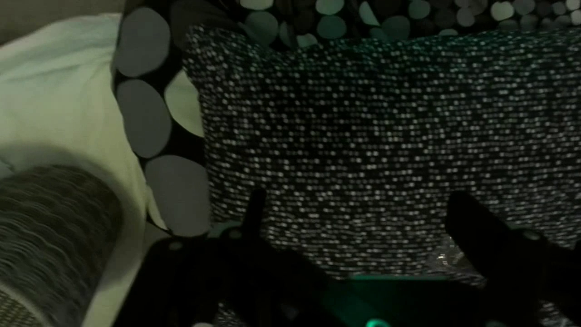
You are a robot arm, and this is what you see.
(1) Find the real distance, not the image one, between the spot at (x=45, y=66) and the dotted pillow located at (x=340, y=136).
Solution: 48 cm
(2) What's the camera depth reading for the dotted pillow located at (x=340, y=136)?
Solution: 34 cm
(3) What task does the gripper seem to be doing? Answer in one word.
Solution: Picking
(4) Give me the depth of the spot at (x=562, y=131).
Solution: 36 cm
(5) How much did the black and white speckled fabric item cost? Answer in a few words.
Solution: Can't tell from the photo
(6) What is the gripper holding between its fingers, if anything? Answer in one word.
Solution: Nothing
